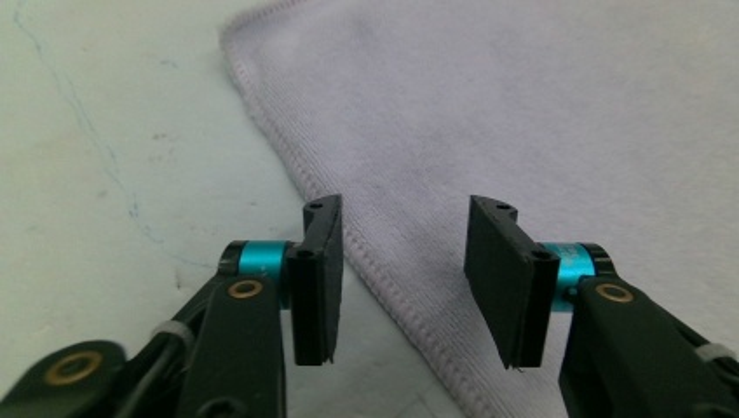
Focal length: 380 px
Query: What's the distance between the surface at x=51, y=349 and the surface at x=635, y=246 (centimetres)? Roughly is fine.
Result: 18 centimetres.
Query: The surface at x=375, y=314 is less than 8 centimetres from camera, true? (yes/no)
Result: No.
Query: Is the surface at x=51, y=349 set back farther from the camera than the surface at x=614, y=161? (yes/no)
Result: No.
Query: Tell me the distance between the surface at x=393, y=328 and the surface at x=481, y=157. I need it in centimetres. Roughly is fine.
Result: 7 centimetres.
